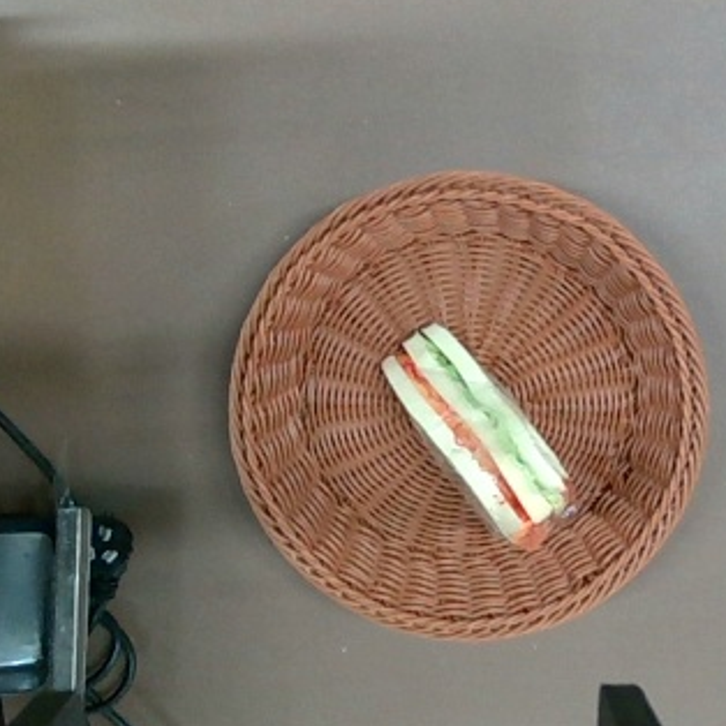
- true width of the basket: 0.292 meters
